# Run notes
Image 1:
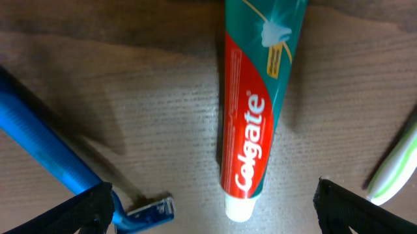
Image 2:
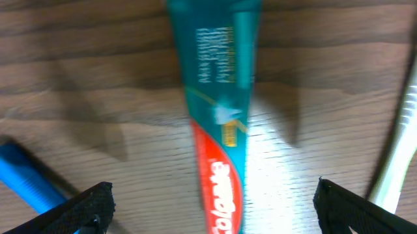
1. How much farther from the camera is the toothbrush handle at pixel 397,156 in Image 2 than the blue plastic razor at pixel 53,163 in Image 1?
21 mm
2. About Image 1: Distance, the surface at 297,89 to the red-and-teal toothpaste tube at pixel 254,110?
About 32 mm
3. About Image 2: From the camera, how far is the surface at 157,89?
About 95 mm
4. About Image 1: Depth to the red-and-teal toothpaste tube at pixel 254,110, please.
About 78 mm
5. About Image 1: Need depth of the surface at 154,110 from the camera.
About 97 mm
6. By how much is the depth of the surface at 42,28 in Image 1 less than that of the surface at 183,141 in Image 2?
30 mm
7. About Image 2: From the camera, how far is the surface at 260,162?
About 113 mm
